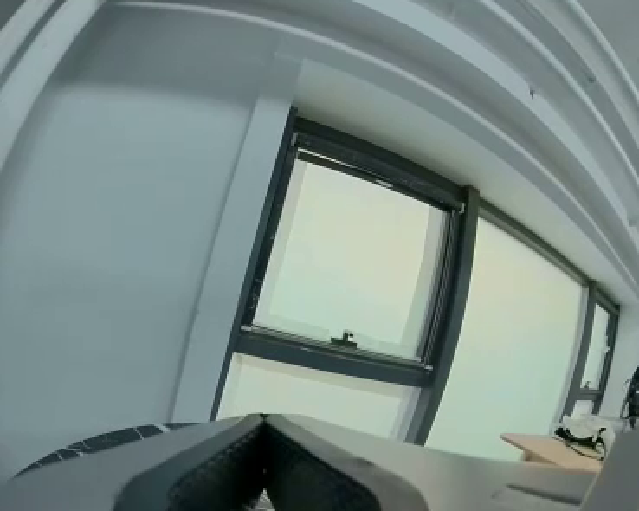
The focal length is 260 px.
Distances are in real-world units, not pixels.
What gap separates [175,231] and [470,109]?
45.70 inches

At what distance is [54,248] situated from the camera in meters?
0.46

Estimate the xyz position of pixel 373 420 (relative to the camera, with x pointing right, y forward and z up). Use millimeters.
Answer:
(267, 1044, -722)

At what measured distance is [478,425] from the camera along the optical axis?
1221 mm

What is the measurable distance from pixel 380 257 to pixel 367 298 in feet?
0.61

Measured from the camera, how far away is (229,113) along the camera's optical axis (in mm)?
656

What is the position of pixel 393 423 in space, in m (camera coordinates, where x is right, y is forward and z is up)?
(0.377, 1.078, -0.764)

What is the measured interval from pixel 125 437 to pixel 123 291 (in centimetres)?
33.9

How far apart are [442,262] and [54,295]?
1.46 m

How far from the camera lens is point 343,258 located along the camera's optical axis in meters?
1.09

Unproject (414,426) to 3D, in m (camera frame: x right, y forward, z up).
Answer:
(0.466, 1.039, -0.757)

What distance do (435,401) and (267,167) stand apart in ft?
3.80

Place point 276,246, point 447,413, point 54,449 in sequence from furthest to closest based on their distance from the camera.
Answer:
point 447,413, point 276,246, point 54,449

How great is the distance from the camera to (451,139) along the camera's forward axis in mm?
959

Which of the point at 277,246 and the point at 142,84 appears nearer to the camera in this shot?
the point at 142,84

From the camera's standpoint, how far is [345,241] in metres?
1.10

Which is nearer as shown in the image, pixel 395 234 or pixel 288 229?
pixel 288 229

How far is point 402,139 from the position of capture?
3.442ft

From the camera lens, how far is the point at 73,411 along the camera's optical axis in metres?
0.41

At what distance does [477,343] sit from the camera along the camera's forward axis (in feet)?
4.08

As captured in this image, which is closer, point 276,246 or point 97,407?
point 97,407

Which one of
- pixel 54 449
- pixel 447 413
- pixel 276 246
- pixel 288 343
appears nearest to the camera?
pixel 54 449

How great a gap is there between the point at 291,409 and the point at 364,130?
3.848 feet
